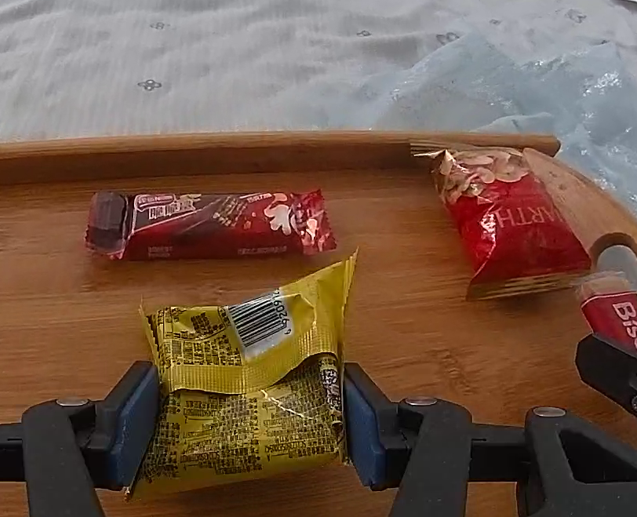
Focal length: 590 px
[request] Measure pixel (183,298) to pixel (134,454), straight line.
a: 5.1 centimeters b: 10.7 centimeters c: 2.4 centimeters
[reply] b
[request] Say which is nearer to the lens: pixel (283,209) or pixel (134,454).
a: pixel (283,209) b: pixel (134,454)
[reply] b
[request] What depth would a depth sensor at the camera report for pixel (183,298)?
a: 21.3 centimeters b: 38.8 centimeters
[reply] a
[request] So how far away from us is pixel (20,365) in this picture?
a: 9.1 centimeters b: 35.6 centimeters c: 18.0 centimeters d: 70.4 centimeters
[reply] c
[request] Report the depth value at pixel (456,47).
a: 13.2 centimeters b: 36.4 centimeters c: 60.5 centimeters d: 21.9 centimeters
[reply] b
[request] Camera-to-pixel (210,312) range?
a: 68.0 centimeters b: 16.2 centimeters c: 33.2 centimeters d: 7.9 centimeters
[reply] b
[request] So how far away from us is pixel (188,182) in this picture?
a: 25.5 centimeters b: 11.2 centimeters c: 16.9 centimeters d: 38.6 centimeters
[reply] a
[request] Tell me the distance between pixel (20,365) and pixel (210,312).
a: 26.2 centimeters b: 14.1 centimeters c: 7.6 centimeters
[reply] c
